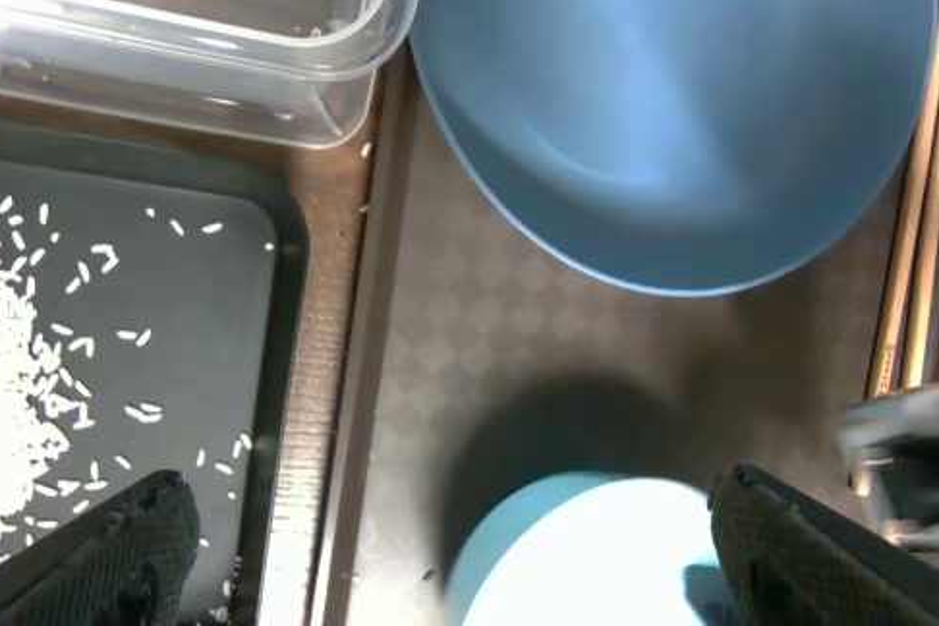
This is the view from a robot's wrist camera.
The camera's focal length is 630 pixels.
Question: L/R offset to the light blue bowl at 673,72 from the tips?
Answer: Around 0.094 m right.

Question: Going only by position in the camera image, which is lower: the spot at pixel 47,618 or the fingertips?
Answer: In the camera image, the spot at pixel 47,618 appears lower than the fingertips.

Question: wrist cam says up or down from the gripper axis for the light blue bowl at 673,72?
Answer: Direction: up.

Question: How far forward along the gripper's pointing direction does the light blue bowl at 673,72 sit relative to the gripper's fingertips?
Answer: 0.203 m along the approach axis.

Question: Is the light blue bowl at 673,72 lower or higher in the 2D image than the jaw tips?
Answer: In the 2D image, the light blue bowl at 673,72 appears higher than the jaw tips.

